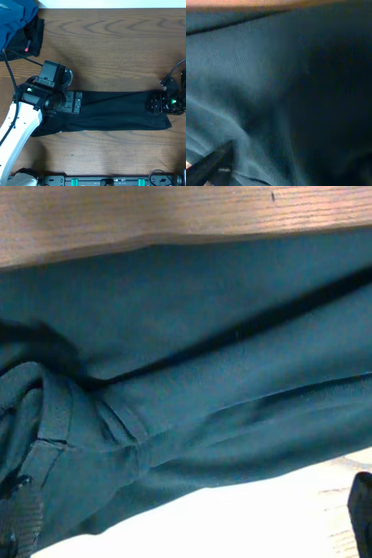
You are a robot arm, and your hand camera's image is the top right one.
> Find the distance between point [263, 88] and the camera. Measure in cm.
10.9 cm
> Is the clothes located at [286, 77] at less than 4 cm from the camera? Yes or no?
No
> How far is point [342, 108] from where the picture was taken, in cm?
8.8 cm
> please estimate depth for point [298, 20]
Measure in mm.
86 mm
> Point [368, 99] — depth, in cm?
7.9 cm
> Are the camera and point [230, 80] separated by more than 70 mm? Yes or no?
Yes
